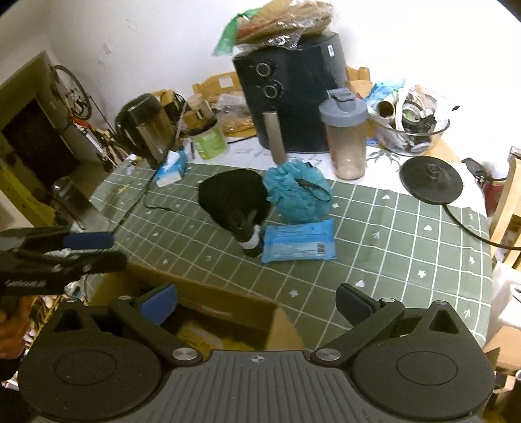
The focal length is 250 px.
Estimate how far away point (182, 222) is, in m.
0.549
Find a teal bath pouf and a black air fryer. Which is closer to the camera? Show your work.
Teal bath pouf: at (298, 192), depth ≈ 38.1 cm
Black air fryer: at (290, 98), depth ≈ 45.7 cm
Depths: 38.1 < 45.7
Answer: teal bath pouf
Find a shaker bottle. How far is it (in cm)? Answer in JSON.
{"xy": [347, 136], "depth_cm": 38.2}
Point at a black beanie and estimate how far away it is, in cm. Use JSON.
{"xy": [233, 195], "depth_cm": 42.3}
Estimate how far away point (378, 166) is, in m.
0.477
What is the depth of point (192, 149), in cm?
78.2
